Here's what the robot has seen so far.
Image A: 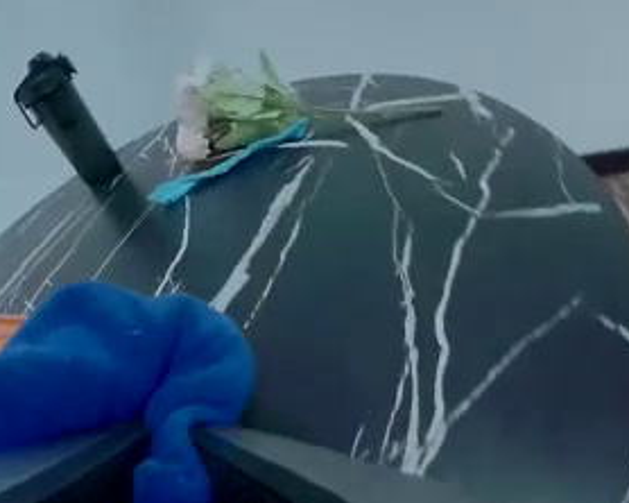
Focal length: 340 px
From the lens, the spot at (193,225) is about 27.8 cm away.
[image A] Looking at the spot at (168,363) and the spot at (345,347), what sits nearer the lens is the spot at (168,363).
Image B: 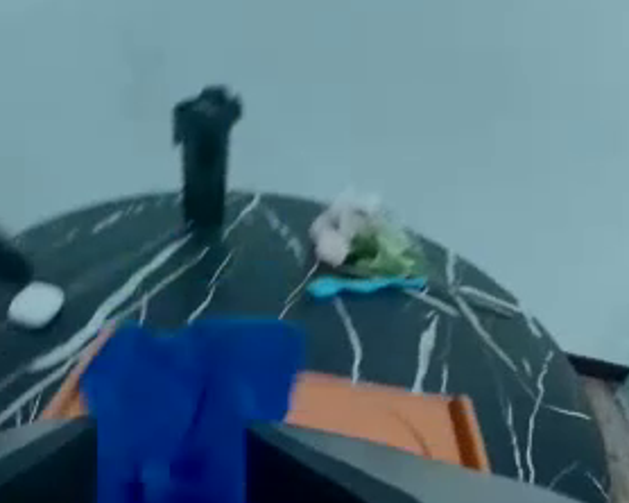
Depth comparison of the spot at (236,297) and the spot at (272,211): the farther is the spot at (272,211).
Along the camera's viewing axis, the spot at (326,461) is 7.1 cm out.
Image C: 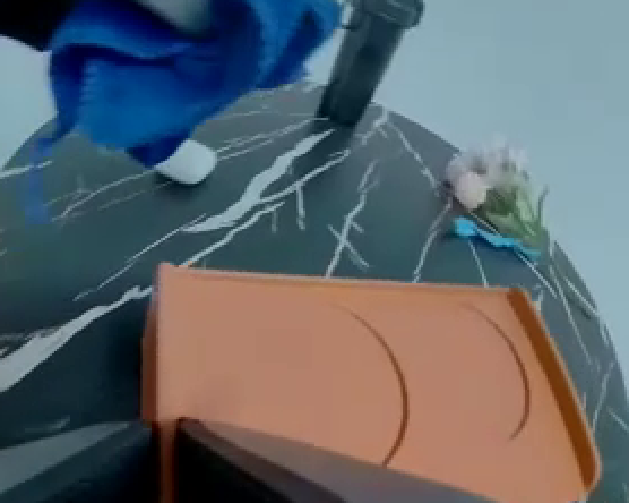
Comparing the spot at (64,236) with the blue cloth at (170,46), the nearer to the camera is the blue cloth at (170,46).
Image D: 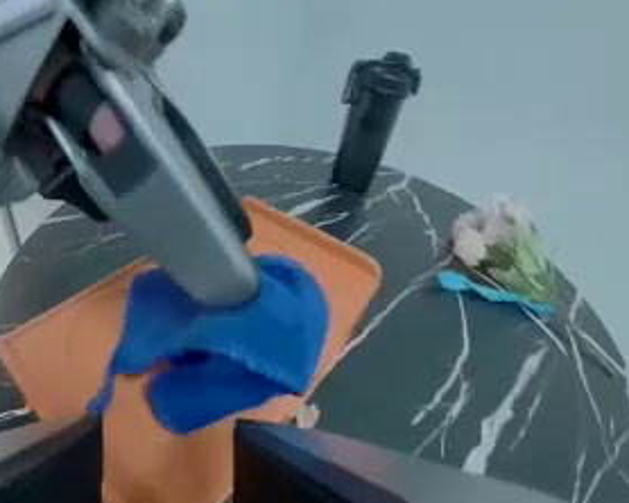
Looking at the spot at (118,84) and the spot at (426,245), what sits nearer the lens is the spot at (118,84).
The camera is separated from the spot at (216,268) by 13.1 cm.
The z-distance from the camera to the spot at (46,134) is 10.0 cm.
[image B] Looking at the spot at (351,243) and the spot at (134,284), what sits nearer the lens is the spot at (134,284).
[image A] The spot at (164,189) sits 32.0 cm from the camera.
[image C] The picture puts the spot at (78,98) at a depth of 10.7 cm.
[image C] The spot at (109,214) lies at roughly 23.0 cm from the camera.
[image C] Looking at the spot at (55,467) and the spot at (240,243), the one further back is the spot at (240,243).
